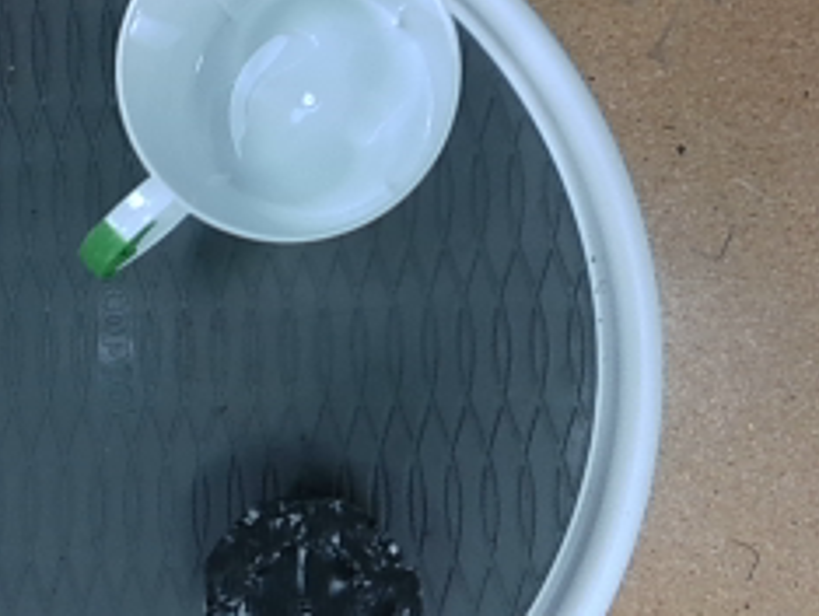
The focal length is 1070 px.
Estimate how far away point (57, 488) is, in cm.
30.6
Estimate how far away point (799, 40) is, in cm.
47.2
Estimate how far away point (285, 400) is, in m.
0.30
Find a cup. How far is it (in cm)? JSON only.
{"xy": [288, 61], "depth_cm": 29.2}
